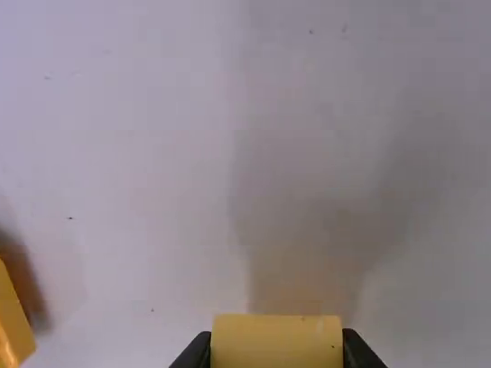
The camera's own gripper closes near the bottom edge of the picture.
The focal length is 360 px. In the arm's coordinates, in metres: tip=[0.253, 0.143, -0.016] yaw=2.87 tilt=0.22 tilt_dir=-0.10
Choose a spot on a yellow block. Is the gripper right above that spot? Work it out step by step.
Yellow block: pixel (277, 365)
Going straight down, the gripper lands at: (280, 350)
Error right in the image ~ 0.001 m
Error up in the image ~ 0.005 m, ignoring height (the point only appears below the landing spot because of the viewpoint)
Image right, in the arm's axes = (cos(yaw), sin(yaw)) = (cos(2.87), sin(2.87)) = (-0.963, 0.268)
Image up, in the arm's axes = (-sin(yaw), cos(yaw)) = (-0.268, -0.963)
Move = error right * image right + error up * image up = 0.001 * (-0.963, 0.268) + 0.005 * (-0.268, -0.963) = (-0.002, -0.005) m
Target = tip + move = (0.253, 0.143) + (-0.002, -0.005) = (0.251, 0.138) m
Length of the move = sqrt((-0.002)**2 + (-0.005)**2) = 0.005 m
Lined up (within 0.02 m)? 0.005 < 0.02, so yes
